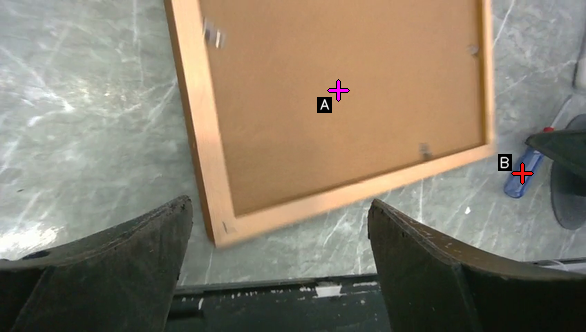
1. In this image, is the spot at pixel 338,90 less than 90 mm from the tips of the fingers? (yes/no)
no
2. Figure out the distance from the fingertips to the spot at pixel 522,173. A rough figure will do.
406 mm
